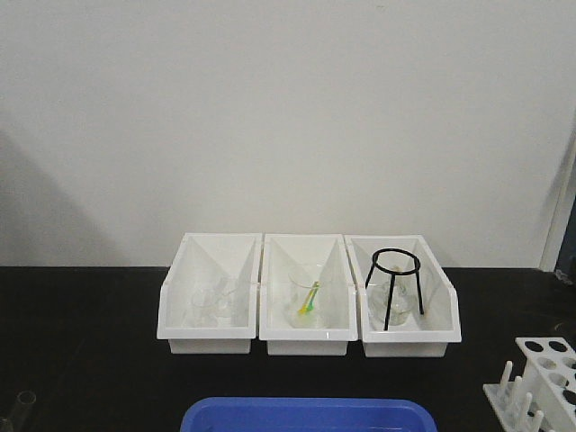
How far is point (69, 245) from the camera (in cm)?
96.2
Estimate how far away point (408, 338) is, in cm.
69.5
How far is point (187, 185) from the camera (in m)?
0.896
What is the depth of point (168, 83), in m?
0.820
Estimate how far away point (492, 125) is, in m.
0.853
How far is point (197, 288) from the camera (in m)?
0.900
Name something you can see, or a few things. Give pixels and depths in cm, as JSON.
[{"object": "beaker in middle bin", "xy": [305, 283], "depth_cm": 89.4}, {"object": "black wire tripod stand", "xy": [418, 259], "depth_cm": 84.1}, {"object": "yellow green stirrers", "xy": [308, 306], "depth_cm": 80.7}, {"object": "glassware in left bin", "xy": [206, 308], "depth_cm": 82.4}, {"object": "glass flask in right bin", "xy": [400, 311], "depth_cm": 81.3}]
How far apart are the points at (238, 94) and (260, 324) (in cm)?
41.9
